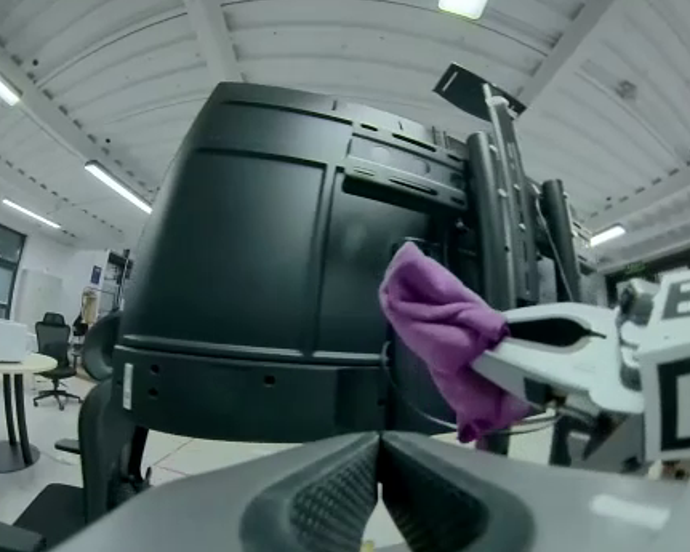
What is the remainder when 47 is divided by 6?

The remainder is 5.

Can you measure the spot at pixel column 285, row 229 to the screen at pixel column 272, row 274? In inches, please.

2.9

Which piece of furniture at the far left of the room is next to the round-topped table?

A black office chair is next to the round-topped table.

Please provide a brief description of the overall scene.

The photograph shows an indoor workspace with a white ribbed ceiling and bright strip lights. A large black panel-like device dominates the view, and a white gripper holds a purple cloth against it. Office furniture is visible in the background at the left, and dark gripper fingers appear at the bottom edge.

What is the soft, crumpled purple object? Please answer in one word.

Cloth

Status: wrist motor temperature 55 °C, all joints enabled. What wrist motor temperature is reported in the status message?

55 °C

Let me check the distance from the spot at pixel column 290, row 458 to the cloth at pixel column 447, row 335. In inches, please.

5.0

